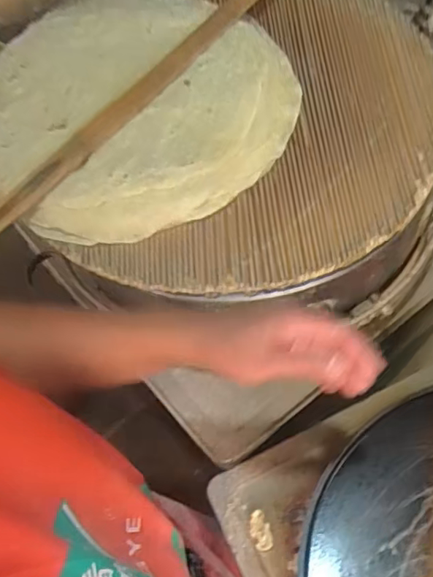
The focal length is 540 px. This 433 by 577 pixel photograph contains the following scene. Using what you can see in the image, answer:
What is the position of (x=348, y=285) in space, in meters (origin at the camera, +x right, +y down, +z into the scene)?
(0.182, 0.001, 0.723)

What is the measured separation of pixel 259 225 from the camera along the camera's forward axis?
2.387 ft

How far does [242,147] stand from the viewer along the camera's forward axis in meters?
0.754

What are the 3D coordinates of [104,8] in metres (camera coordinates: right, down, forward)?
(-0.144, -0.386, 0.909)

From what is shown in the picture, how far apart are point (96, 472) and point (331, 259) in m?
0.426

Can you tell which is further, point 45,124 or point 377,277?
point 45,124

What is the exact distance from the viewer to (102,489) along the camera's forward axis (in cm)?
32.8

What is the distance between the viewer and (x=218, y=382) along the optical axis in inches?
33.90

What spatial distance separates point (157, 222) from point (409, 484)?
486 millimetres

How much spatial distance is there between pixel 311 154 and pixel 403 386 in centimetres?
35.6

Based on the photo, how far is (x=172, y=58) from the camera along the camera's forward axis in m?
0.851

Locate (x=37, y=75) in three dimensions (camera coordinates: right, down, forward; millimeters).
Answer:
(-237, -285, 895)

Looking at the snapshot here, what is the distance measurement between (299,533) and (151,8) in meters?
0.790

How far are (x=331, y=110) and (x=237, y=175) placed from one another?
199 mm

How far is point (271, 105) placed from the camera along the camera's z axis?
2.587 feet

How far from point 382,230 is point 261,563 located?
1.567ft

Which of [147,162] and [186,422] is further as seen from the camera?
[186,422]

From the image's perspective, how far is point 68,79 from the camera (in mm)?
887

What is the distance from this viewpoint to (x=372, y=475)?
2.322 ft

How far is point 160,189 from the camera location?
0.733 meters
